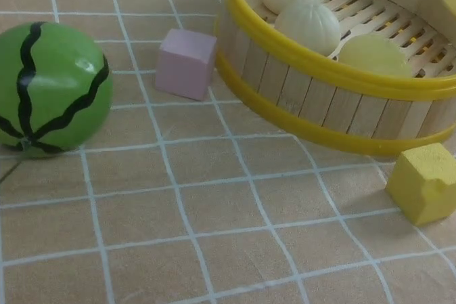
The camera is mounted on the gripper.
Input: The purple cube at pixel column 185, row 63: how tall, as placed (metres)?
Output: It's 0.036 metres tall.
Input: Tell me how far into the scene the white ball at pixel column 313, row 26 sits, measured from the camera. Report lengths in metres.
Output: The camera is 0.449 metres from the white ball at pixel column 313, row 26.
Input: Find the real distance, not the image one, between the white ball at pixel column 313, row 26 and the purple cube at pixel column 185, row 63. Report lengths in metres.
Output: Roughly 0.098 metres.
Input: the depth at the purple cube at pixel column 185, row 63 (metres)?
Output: Looks like 0.421 metres.
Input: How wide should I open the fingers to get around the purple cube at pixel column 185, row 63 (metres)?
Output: About 0.038 metres, judging by the image.
